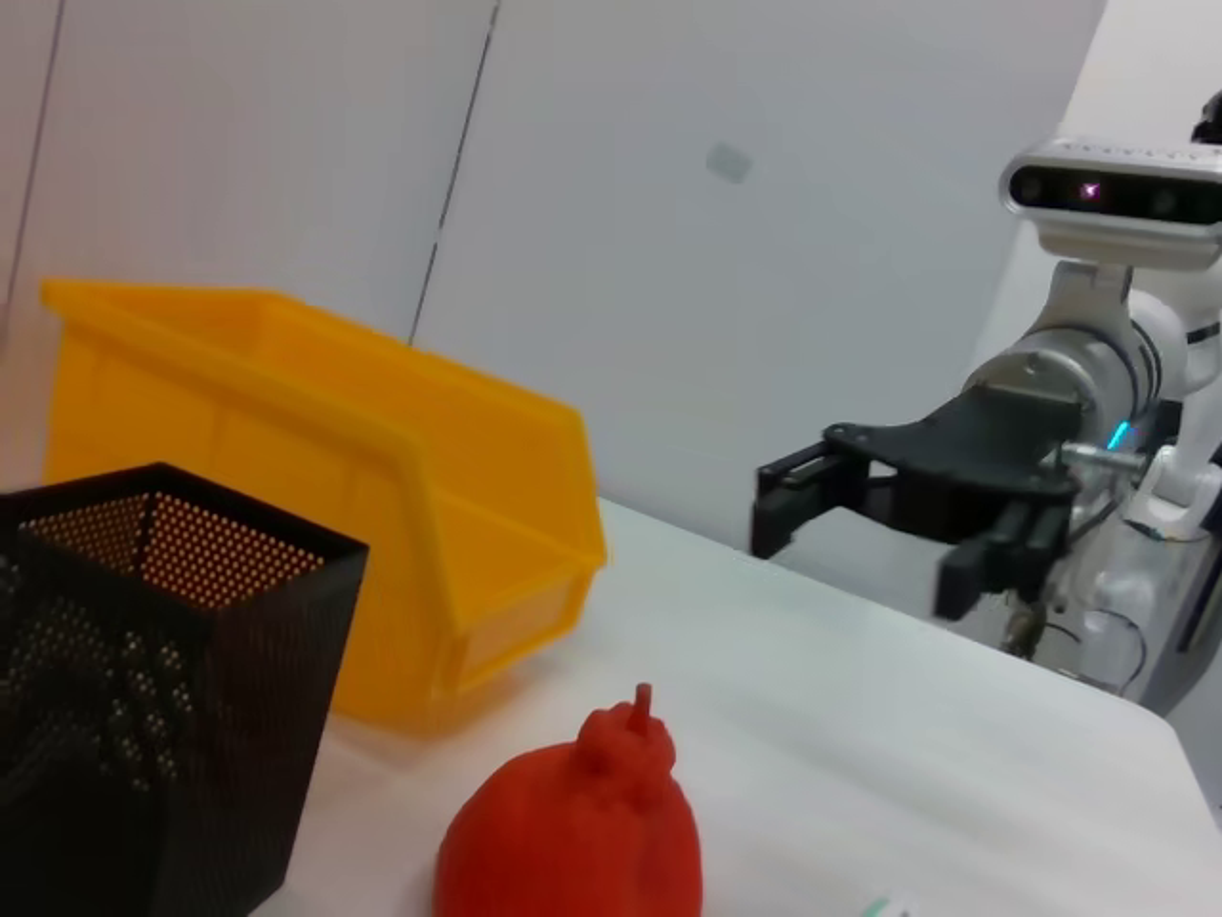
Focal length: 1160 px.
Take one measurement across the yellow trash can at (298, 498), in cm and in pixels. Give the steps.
Actual span ≈ 23.6 cm
Edges: (54, 403), (580, 608)
Span in pixels = √((580 − 54)² + (608 − 403)²) = 565 px
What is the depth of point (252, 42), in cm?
61.3
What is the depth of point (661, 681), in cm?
57.6
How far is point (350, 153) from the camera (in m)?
0.74
